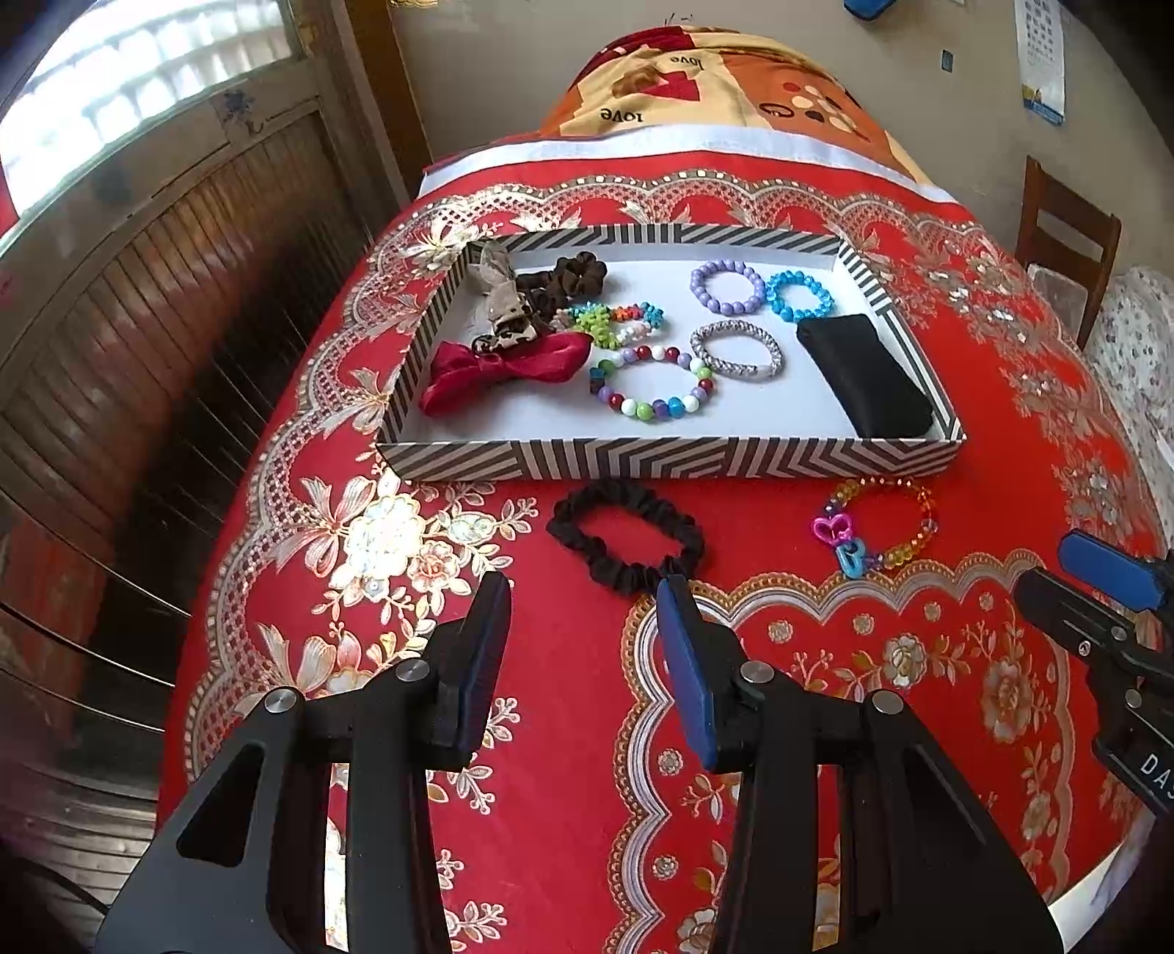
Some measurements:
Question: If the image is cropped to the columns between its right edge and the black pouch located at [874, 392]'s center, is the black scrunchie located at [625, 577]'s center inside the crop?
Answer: no

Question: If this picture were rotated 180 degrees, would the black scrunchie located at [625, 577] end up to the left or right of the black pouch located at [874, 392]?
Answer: right

